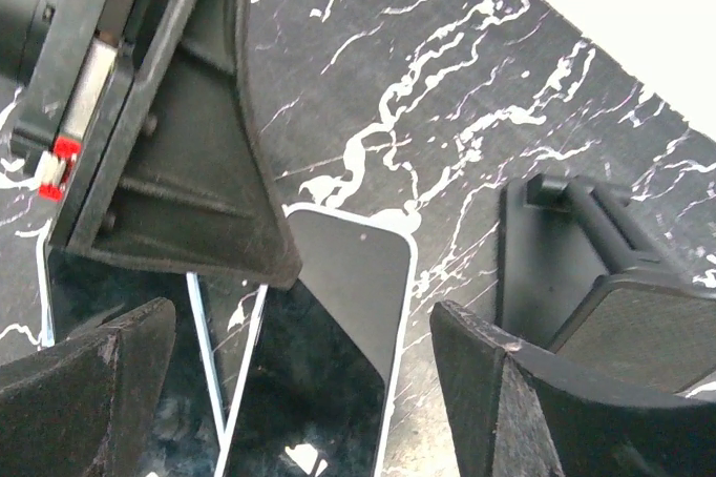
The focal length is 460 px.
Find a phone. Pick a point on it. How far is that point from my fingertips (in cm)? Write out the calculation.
Where the fingertips would meet: at (301, 308), depth ≈ 14.9 cm
Phone: at (307, 426), depth ≈ 22.4 cm
Forward = object depth − fingertip depth = 22.4 − 14.9 = 7.5 cm
Right of the fingertips ≈ -0.1 cm
Down from the fingertips ≈ 6.7 cm
Distance = √(forward² + right² + down²) = √(7.5² + (-0.1)² + 6.7²) = 10.1 cm
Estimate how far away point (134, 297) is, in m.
0.231
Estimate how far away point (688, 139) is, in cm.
27.6
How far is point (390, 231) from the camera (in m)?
0.254
